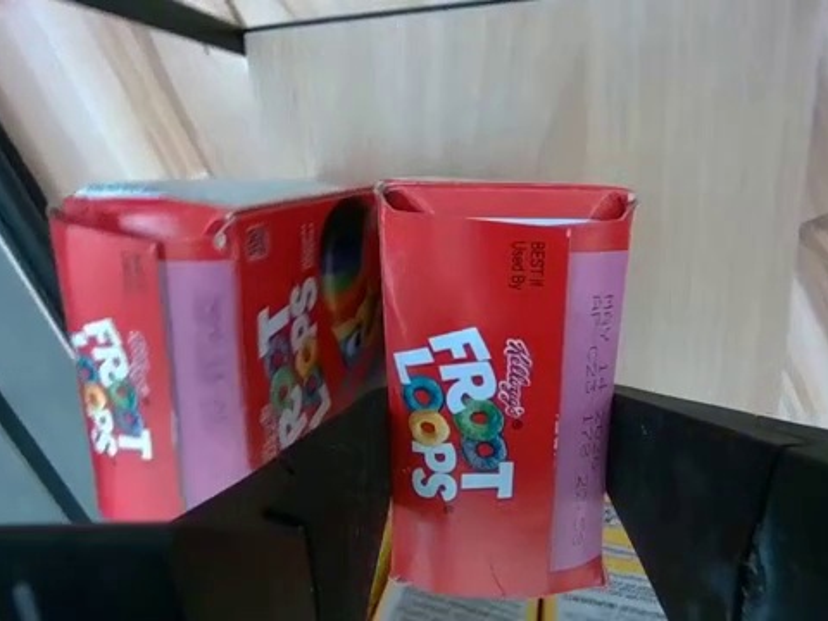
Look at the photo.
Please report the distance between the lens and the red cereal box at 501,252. about 82 millimetres
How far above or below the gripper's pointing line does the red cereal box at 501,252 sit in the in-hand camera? up 36 millimetres
